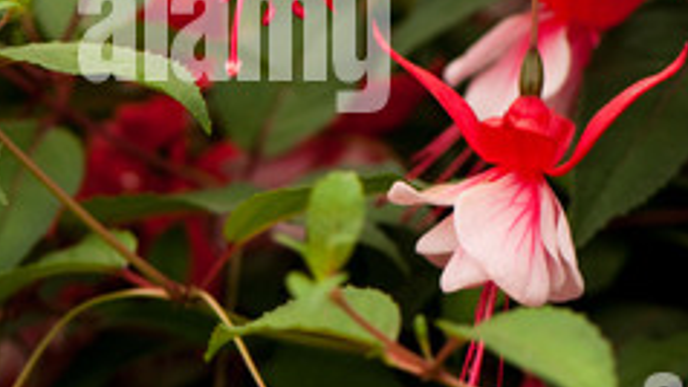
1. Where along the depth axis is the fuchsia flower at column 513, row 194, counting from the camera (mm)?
421mm
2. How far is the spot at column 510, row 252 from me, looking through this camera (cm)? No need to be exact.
41cm
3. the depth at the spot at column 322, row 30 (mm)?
557mm
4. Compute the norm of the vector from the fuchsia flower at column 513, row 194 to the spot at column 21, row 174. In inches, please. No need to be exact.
5in
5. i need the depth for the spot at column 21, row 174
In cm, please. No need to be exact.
51cm
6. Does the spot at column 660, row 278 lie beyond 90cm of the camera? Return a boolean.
false
